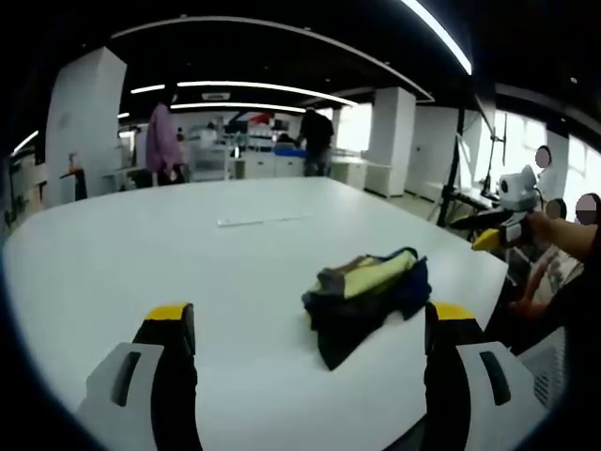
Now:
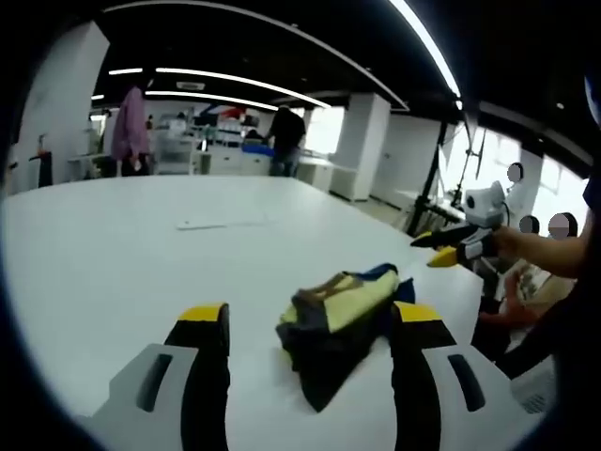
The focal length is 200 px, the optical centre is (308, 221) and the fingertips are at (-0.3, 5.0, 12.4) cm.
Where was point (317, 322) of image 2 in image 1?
[335, 290]
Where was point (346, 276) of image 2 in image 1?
[367, 258]
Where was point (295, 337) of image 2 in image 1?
[313, 301]
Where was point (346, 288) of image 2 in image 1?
[365, 266]
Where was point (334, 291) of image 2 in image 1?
[354, 268]
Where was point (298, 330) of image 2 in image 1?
[316, 295]
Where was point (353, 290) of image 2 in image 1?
[370, 267]
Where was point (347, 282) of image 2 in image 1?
[367, 261]
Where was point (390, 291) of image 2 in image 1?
[403, 268]
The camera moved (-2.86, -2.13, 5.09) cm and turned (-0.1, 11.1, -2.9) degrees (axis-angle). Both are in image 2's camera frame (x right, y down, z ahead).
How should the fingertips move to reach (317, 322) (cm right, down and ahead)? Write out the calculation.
Same point in image 1: (335, 290)
Lens distortion: too large to triangulate
Depth by eye ≈ 20.2 cm
Right of the camera ≈ 1.0 cm
Down from the camera ≈ 11.2 cm
From the fingertips = (right, down, depth) - fingertips = (1.0, 11.2, 20.2) - (-0.3, 5.0, 12.4) = (1.3, 6.2, 7.8) cm
Between the fingers? no
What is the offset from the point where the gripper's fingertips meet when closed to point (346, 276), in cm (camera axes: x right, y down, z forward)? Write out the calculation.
Same point in image 1: (367, 258)
Lens distortion: too large to triangulate
Depth by eye ≈ 32.7 cm
Right of the camera ≈ 6.4 cm
Down from the camera ≈ 9.3 cm
From the fingertips = (right, down, depth) - fingertips = (6.4, 9.3, 32.7) - (-0.3, 5.0, 12.4) = (6.7, 4.3, 20.3) cm
Between the fingers? no
